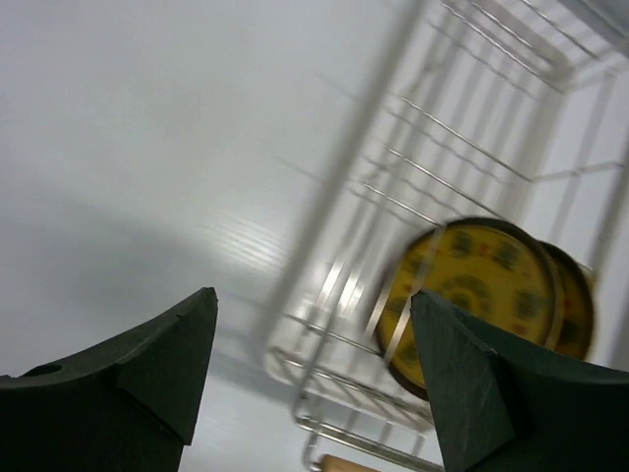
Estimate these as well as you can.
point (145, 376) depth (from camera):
8.7 cm
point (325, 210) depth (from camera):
36.6 cm
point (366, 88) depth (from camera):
38.3 cm
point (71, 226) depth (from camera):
30.6 cm
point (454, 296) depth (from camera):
32.1 cm
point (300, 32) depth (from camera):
36.6 cm
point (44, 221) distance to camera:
30.0 cm
